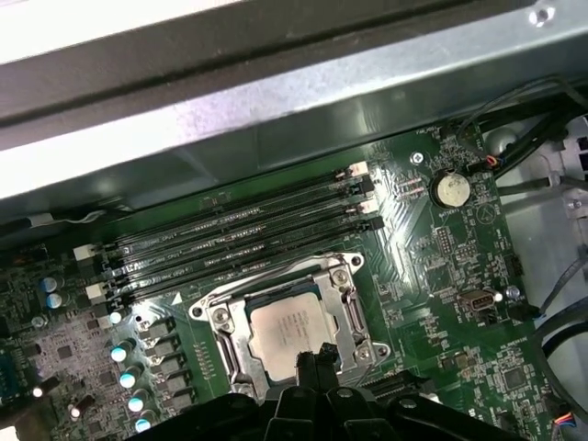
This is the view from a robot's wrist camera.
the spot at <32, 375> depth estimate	19.9 centimeters.
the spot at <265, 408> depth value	10.1 centimeters.
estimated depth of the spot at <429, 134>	21.6 centimeters.
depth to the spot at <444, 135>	21.6 centimeters.
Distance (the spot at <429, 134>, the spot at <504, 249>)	8.5 centimeters.
